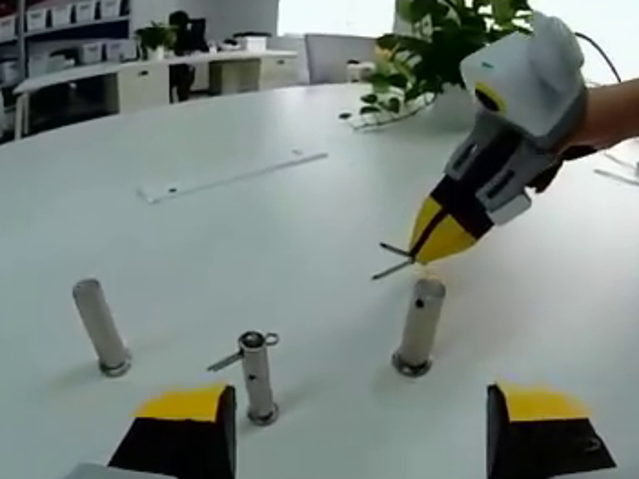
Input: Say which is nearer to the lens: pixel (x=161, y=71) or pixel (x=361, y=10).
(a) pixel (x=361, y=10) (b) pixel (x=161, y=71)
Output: (b)
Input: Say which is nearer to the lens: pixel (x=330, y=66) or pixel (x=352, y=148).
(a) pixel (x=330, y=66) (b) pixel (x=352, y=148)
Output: (b)
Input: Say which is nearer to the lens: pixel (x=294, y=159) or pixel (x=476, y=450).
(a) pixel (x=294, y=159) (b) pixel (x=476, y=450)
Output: (b)
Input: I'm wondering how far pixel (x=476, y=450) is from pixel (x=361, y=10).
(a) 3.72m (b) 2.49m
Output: (a)
